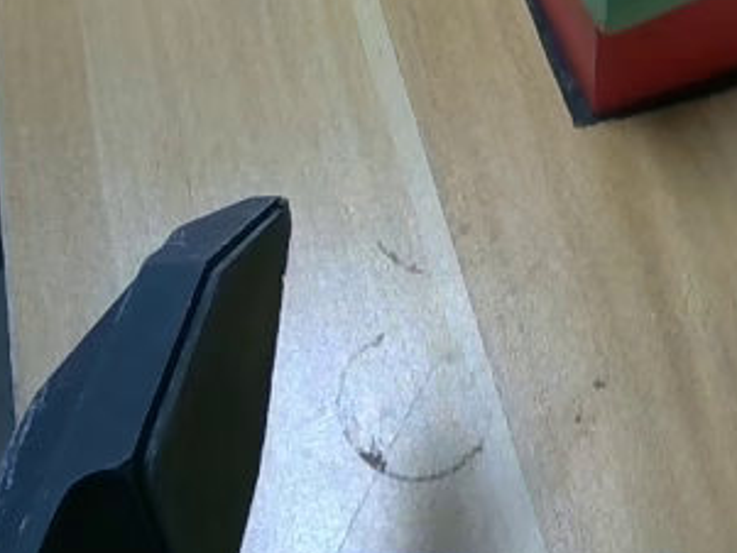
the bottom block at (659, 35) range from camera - 17.6 centimeters
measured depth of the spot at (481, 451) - 17.7 centimeters
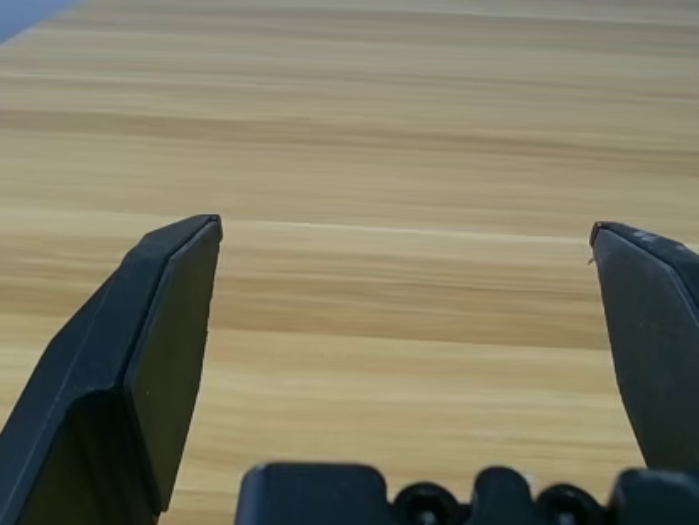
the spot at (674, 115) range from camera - 49.3 centimeters
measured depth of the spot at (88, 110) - 48.6 centimeters
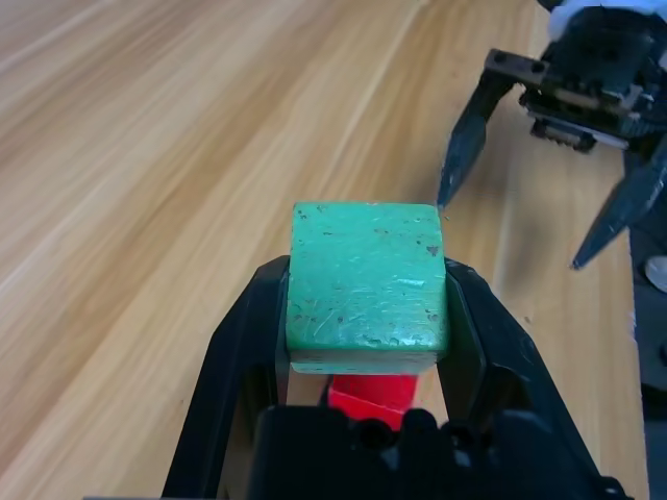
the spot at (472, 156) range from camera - 23.5 centimeters
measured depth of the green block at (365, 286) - 10.2 centimeters
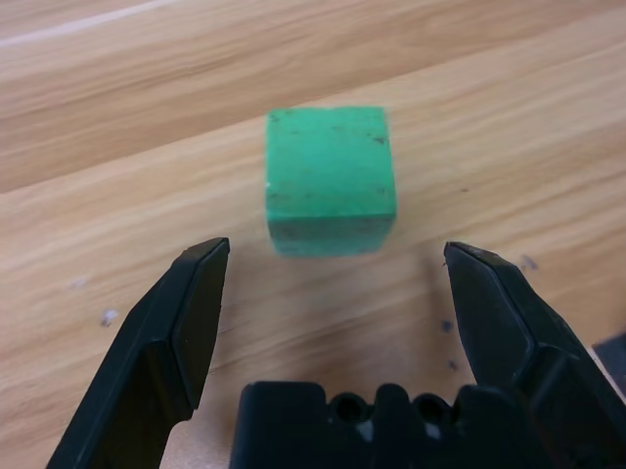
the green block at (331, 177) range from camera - 11.6 centimeters
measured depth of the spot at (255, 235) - 16.0 centimeters
